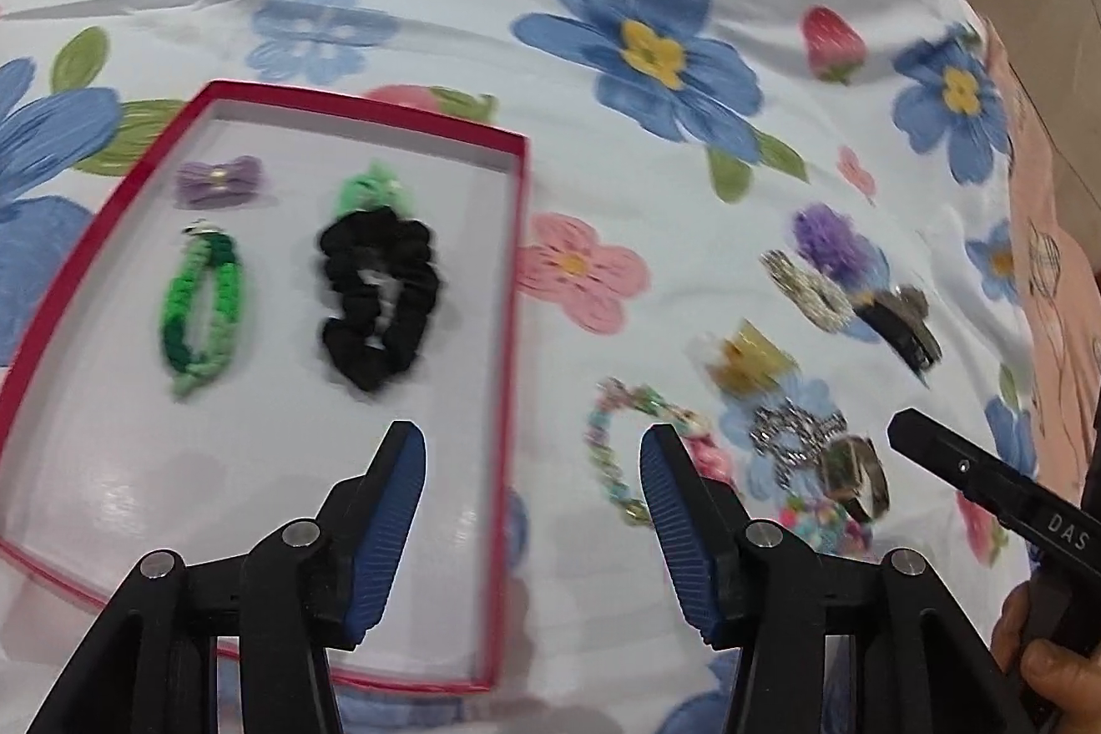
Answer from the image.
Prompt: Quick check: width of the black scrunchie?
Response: 43 mm

